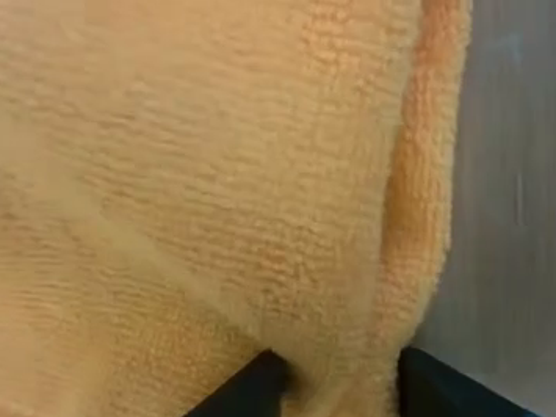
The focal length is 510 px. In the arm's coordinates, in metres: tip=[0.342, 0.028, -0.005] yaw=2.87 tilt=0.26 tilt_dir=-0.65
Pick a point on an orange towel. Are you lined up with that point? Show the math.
Orange towel: at (335, 387)
Going straight down, the gripper lands at: (336, 372)
Gap right in the image ≈ 0.001 m
Gap up in the image ≈ -0.003 m
Image right, in the arm's axes = (cos(yaw), sin(yaw)) = (cos(2.87), sin(2.87)) = (-0.963, 0.268)
Image up, in the arm's axes = (-sin(yaw), cos(yaw)) = (-0.268, -0.963)
Move = gap right × image right + gap up × image up = 0.001 × (-0.963, 0.268) + (-0.003) × (-0.268, -0.963) = (0.000, 0.003) m
Goal = tip + move = (0.342, 0.028) + (0.000, 0.003) = (0.342, 0.031) m
Distance to move = √(0.000² + 0.003²) = 0.003 m
Lined up (within 0.02 m)? 0.003 < 0.02, so yes
